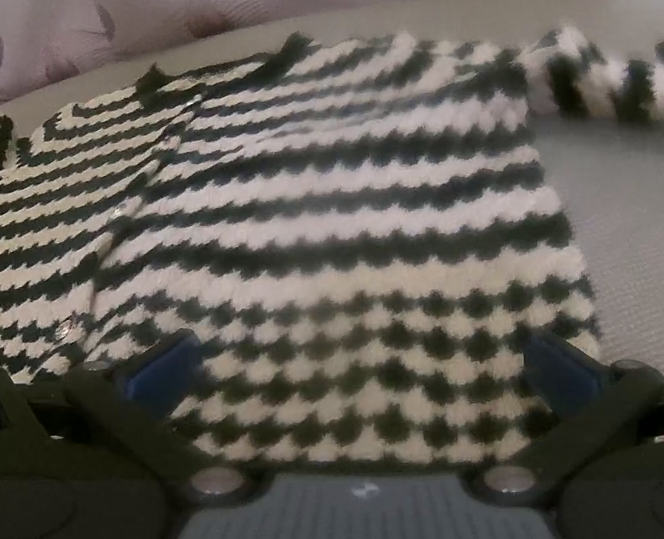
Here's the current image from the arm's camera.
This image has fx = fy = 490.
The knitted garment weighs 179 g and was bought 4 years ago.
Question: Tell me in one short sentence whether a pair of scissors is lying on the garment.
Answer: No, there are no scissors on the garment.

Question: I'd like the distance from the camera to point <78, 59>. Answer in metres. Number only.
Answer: 0.619

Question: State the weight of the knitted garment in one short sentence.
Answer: The knitted garment weighs 179 g.

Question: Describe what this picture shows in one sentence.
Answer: A dark-and-white knitted cardigan lies spread out on a pale fabric surface, with a gripper's two blue-tipped fingers in the foreground.

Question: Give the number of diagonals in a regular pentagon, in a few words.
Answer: Five diagonals

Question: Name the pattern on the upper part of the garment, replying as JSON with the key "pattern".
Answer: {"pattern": "stripes"}

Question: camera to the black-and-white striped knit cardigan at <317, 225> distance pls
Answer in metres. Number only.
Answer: 0.239

